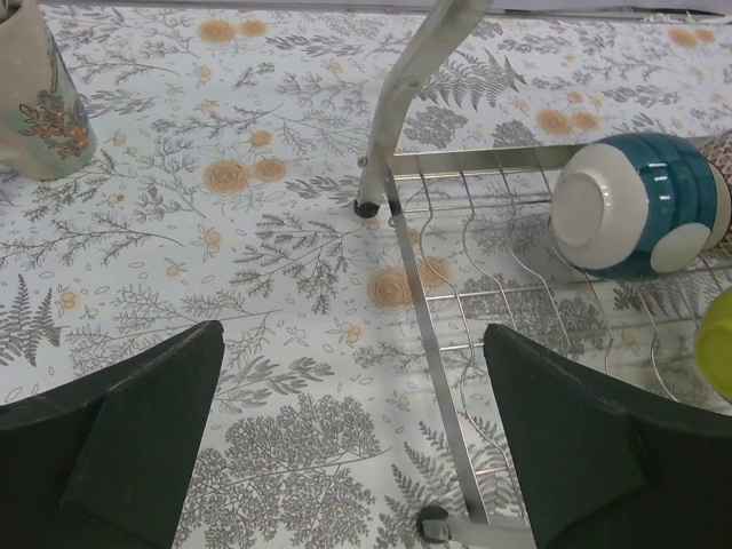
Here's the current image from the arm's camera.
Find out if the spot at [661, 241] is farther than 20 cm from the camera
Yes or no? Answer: yes
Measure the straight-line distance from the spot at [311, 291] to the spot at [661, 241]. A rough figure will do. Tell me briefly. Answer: They're about 26 cm apart.
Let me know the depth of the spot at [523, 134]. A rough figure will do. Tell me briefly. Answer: 48 cm.
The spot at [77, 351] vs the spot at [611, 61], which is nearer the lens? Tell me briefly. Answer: Looks like the spot at [77, 351].
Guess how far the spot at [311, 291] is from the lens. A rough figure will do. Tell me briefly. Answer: Approximately 37 cm.
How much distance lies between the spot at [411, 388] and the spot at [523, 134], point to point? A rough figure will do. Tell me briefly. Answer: Just about 31 cm.
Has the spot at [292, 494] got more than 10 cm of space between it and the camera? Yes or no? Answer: yes
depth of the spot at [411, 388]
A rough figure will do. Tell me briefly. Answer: It's roughly 34 cm from the lens.
